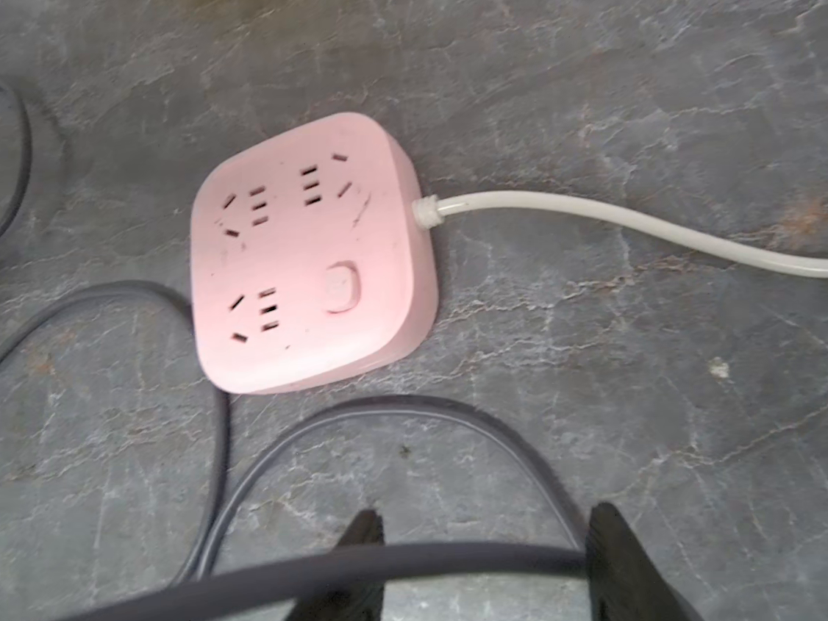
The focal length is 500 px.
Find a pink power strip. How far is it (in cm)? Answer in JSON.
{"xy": [312, 250], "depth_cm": 19.1}
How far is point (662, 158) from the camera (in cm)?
19.4
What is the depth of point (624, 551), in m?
0.080
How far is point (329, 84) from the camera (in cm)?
24.9
